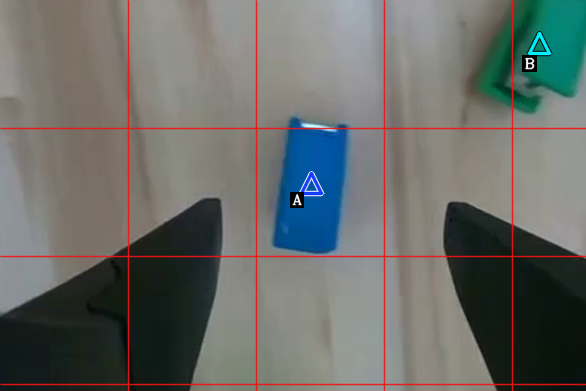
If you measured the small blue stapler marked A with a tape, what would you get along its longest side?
36 millimeters
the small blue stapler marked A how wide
18 millimeters
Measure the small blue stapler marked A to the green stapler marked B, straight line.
70 millimeters
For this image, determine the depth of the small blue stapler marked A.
134 millimeters
